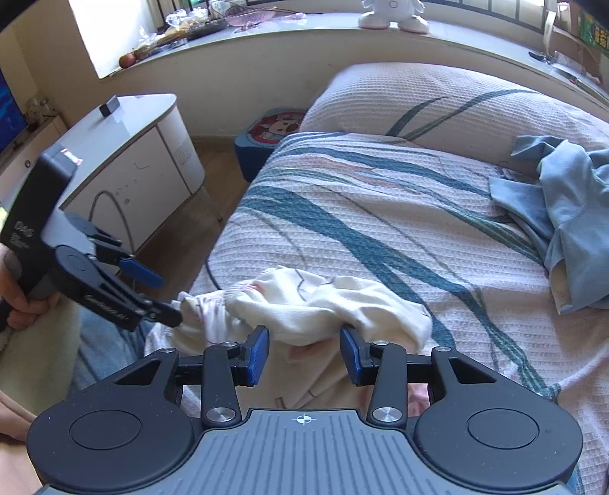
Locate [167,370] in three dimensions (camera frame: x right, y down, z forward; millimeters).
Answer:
(-40, 33, 69)

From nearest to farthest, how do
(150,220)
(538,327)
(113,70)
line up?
(538,327) < (150,220) < (113,70)

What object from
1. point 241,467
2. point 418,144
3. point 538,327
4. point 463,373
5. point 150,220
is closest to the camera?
point 241,467

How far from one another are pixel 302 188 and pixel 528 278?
0.305 m

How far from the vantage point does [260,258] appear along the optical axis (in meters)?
0.304

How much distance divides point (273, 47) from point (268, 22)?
320 mm

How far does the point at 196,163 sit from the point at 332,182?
515 mm

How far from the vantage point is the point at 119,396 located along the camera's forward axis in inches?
2.04

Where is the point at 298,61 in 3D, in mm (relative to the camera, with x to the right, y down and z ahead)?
(-24, -600, 718)

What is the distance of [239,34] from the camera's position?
2.347 feet

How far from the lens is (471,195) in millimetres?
334

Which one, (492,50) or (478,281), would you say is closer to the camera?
(478,281)

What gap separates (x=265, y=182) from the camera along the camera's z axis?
15.44 inches

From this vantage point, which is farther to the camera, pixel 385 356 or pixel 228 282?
pixel 228 282

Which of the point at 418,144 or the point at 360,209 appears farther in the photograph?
the point at 418,144

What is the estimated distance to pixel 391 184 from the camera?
355 mm

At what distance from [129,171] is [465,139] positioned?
67.5 centimetres

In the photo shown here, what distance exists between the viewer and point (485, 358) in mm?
226

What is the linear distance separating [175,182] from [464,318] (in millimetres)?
682

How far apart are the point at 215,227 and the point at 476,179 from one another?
2.591ft

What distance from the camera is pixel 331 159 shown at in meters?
0.393

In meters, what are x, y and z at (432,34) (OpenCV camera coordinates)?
(0.349, -0.612, 0.536)

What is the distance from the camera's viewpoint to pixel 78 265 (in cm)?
15.7
